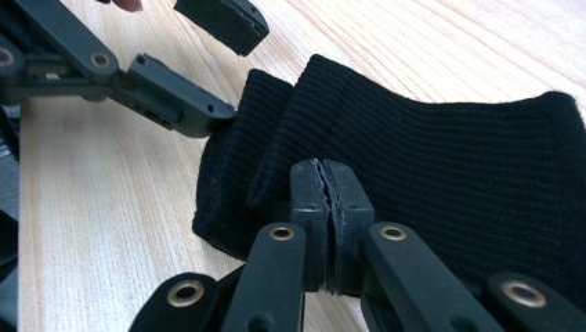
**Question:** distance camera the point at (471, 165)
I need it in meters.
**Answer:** Somewhere near 0.091 m.

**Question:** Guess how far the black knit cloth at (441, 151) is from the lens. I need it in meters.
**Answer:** Looks like 0.096 m.

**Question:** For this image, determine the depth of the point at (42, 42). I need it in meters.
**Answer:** 0.088 m from the camera.

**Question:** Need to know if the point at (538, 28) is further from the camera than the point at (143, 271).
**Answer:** Yes.

